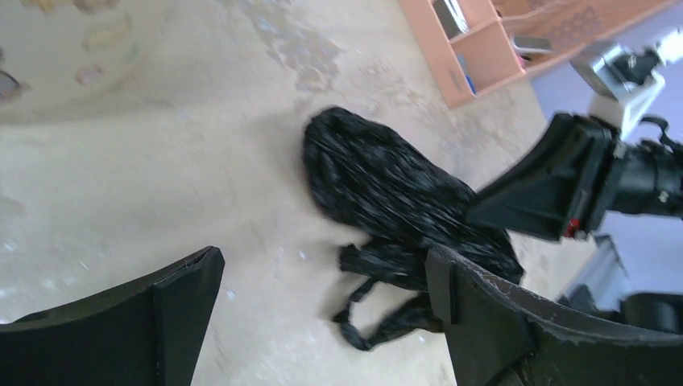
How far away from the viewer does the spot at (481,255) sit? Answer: Approximately 13.0 inches.
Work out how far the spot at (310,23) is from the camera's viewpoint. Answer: Approximately 15.3 inches.
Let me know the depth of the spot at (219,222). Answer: Approximately 10.9 inches.
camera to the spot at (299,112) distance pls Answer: Approximately 13.7 inches.
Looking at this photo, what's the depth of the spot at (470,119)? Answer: Approximately 20.9 inches.
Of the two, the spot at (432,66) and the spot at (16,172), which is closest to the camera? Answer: The spot at (16,172).
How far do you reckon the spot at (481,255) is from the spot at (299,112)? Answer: Approximately 8.9 inches.
